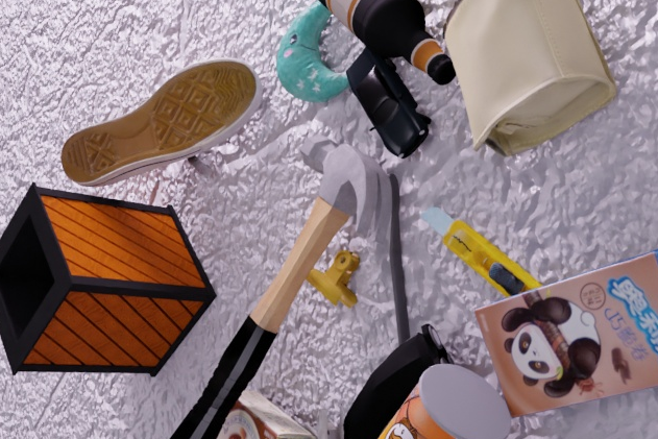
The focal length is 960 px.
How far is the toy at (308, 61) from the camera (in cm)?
92.6
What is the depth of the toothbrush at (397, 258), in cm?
83.7
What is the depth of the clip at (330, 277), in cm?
88.3
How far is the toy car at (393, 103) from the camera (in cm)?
84.9
